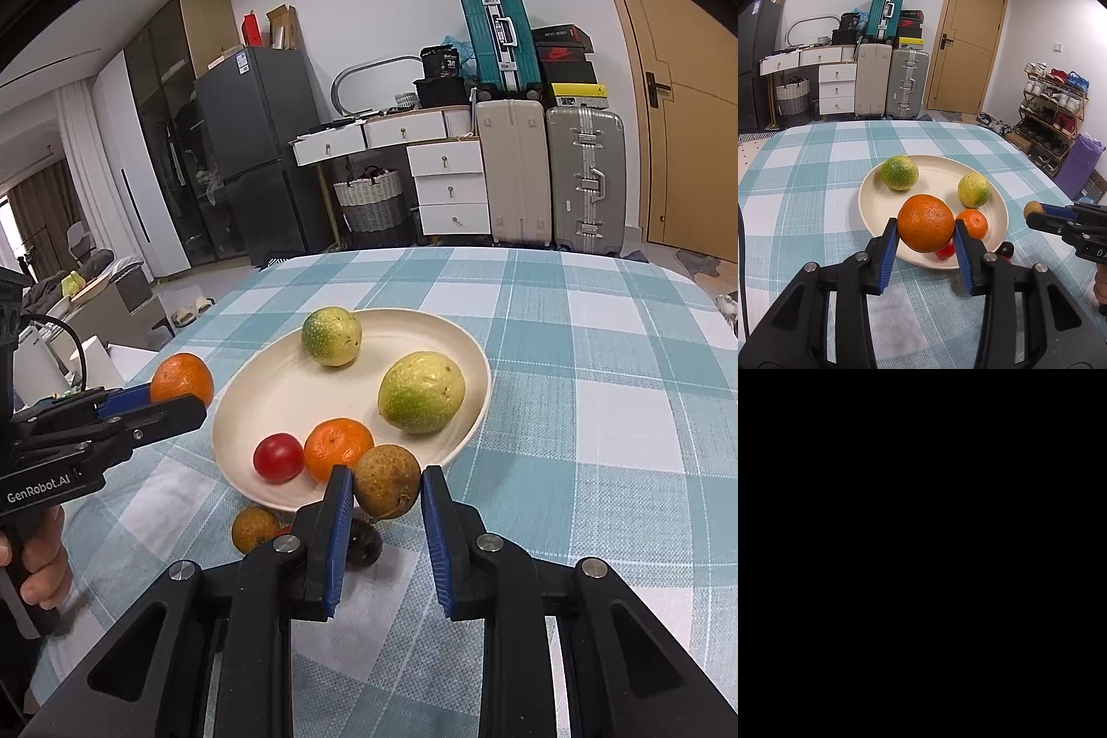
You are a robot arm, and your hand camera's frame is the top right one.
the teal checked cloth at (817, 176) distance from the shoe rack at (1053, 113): 223.9 cm
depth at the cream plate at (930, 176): 35.4 cm
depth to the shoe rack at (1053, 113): 148.4 cm
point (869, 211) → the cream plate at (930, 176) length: 15.3 cm
